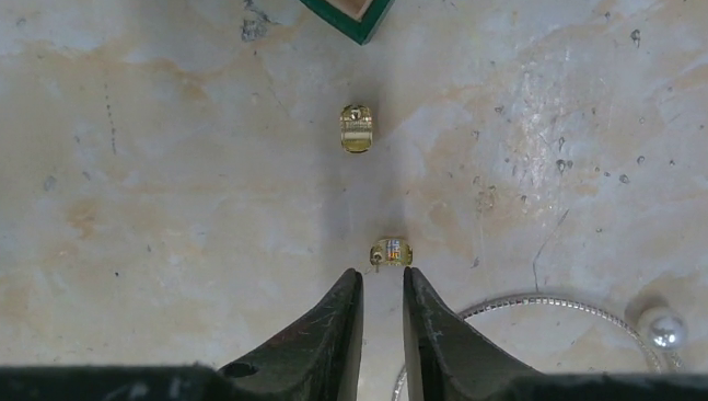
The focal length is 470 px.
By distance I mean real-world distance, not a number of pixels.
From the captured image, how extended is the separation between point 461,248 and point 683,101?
0.081 meters

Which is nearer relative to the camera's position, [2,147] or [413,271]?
[413,271]

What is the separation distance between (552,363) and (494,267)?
47 millimetres

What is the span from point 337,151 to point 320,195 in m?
0.016

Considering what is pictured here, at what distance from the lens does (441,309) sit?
0.107 metres

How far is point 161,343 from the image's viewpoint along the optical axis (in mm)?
181

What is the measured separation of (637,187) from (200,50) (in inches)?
5.56

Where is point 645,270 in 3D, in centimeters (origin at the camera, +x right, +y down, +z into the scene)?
(10.0, 2.4, 15.2)

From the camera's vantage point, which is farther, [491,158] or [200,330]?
[200,330]

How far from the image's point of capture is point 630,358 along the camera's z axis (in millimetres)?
164

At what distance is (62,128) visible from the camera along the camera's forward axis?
157 millimetres

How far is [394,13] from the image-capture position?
13.5 cm

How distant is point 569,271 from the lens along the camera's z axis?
155 mm

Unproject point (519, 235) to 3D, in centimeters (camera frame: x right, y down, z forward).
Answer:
(5.5, 1.1, 15.3)

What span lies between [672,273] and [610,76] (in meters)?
0.072

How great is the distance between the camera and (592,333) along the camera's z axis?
162 mm

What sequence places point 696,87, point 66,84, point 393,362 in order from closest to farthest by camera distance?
point 696,87
point 66,84
point 393,362

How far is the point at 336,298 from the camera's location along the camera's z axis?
0.114m

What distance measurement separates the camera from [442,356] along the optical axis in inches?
3.07

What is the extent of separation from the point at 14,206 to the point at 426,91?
0.466 feet

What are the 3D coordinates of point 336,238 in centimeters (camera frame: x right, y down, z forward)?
(-0.5, 1.3, 16.0)

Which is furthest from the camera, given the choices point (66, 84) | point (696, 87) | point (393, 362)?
point (393, 362)

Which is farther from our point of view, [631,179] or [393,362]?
[393,362]
